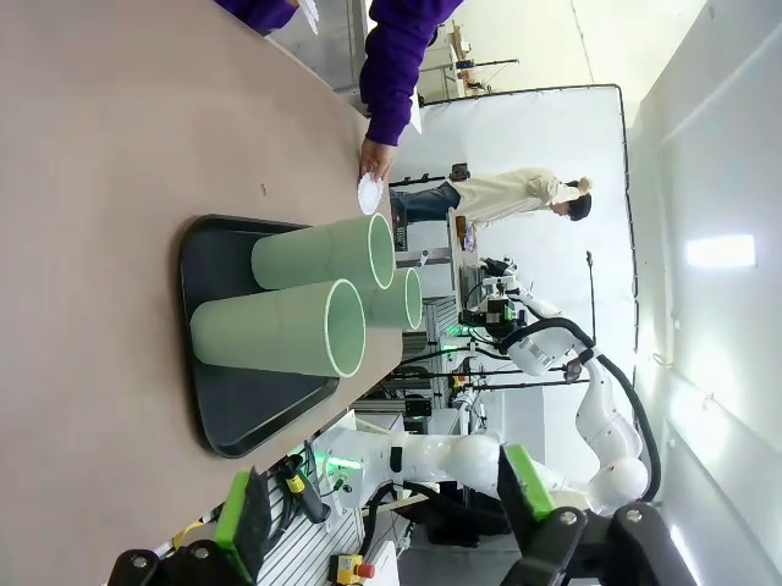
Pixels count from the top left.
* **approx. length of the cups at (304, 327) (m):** 0.171
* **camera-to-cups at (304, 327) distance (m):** 0.353
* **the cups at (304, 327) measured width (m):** 0.071
